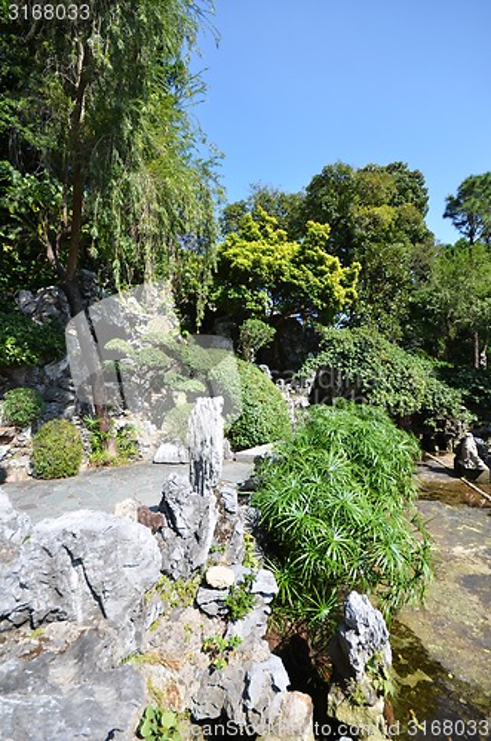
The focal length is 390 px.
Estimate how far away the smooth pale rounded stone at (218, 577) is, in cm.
344.5
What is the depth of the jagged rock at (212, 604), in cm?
332.4
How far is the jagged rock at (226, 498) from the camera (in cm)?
406.2
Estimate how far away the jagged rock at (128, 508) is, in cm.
415.6
